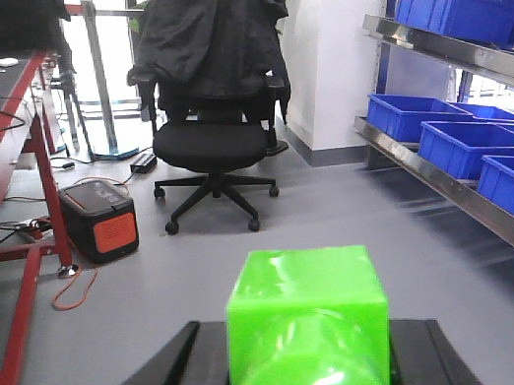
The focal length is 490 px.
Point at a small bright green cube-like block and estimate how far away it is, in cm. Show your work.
Location: (305, 315)
Opposite edges: (230, 360), (389, 358)
Apparent size = √((389 − 230)² + (360 − 358)²) = 159 px
Physical size ≈ 3.1 cm
Distance from the camera = focal length × physical size ÷ apparent size = 490 × 3.1 ÷ 159 = 9.6 cm
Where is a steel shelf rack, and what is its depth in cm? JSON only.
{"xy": [492, 64], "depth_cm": 172.8}
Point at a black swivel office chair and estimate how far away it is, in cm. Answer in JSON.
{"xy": [212, 148], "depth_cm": 207.6}
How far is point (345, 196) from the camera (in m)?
2.598
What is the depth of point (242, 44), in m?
2.255
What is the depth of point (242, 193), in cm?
258.6
